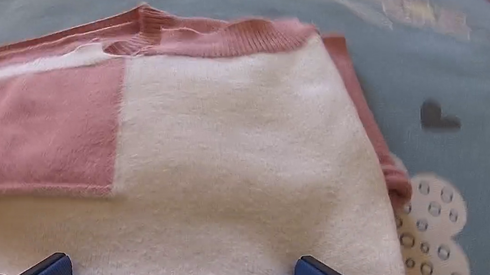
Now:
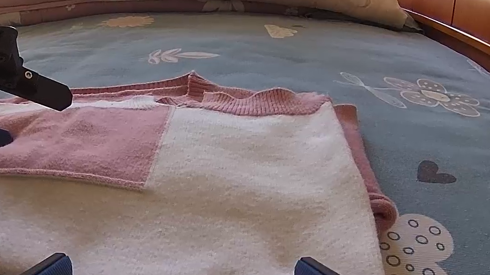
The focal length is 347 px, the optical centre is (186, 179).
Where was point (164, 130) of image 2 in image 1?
[122, 97]
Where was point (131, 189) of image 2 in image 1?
[97, 198]
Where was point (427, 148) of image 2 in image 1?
[426, 84]
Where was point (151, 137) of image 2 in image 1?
[108, 111]
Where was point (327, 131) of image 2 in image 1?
[322, 78]
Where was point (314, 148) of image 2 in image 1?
[310, 101]
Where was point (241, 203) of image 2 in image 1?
[236, 198]
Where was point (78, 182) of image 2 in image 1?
[32, 196]
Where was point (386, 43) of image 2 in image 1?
out of view
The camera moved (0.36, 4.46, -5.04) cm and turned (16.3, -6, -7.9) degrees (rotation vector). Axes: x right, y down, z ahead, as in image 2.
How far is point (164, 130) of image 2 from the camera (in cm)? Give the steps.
Same point in image 1: (122, 97)
Lens distortion: small
Without the rotation = (122, 97) rotated by (-16.3, 6, 7.9) degrees = (165, 192)
Parallax in y = 192 - 130 = 62 px
Pixels from centre = 192 - 179 = 13 px
Depth = (focal length * move down - pixels from centre * move ahead) / parallax = (347 * 4.46 - 13 * (-5.04)) / 62 = (1547.62 - (-65.52)) / 62 = 1613.14 / 62 = 26.0 cm
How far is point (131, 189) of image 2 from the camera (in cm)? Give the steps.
Same point in image 1: (97, 198)
Lens distortion: small
Without the rotation = (97, 198) rotated by (-16.3, 6, 7.9) degrees = (123, 289)
Parallax in y = 289 - 189 = 100 px
Pixels from centre = 289 - 179 = 110 px
Depth = (focal length * move down - pixels from centre * move ahead) / parallax = (347 * 4.46 - 110 * (-5.04)) / 100 = (1547.62 - (-554.4)) / 100 = 2102.02 / 100 = 21.0 cm
